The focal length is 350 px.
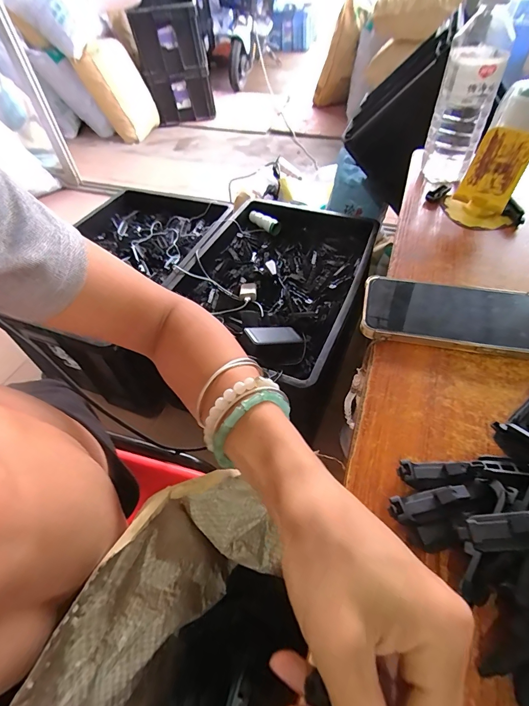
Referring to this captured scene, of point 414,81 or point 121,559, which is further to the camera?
point 414,81

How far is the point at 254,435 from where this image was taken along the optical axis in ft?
0.673

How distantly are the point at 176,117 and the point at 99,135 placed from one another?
523 mm

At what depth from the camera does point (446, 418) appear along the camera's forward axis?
0.920ft

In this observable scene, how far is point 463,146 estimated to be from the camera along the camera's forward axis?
0.466m

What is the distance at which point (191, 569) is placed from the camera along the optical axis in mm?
307

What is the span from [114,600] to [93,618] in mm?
13

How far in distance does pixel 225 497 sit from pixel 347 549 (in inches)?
7.40

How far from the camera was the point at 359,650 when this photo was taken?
12.5 centimetres

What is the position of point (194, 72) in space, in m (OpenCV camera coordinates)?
(-0.443, -1.794, 2.201)

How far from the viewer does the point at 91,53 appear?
6.646 feet

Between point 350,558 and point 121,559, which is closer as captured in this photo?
point 350,558

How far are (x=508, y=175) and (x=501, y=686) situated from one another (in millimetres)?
473

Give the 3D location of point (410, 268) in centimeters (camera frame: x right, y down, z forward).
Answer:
(16.9, -9.7, 39.7)

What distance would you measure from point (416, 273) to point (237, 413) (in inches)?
11.37

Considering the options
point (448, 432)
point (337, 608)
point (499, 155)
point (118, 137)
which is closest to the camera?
point (337, 608)

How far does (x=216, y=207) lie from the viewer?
1.055 meters

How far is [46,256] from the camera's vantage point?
213 mm

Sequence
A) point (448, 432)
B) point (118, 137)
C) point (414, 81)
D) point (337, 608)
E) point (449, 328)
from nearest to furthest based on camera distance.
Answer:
point (337, 608), point (448, 432), point (449, 328), point (414, 81), point (118, 137)

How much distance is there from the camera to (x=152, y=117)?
2.300 metres

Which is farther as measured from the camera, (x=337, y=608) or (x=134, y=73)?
(x=134, y=73)

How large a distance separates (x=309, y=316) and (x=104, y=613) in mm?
668

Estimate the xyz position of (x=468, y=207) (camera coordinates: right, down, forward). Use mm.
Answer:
(270, -192, 449)
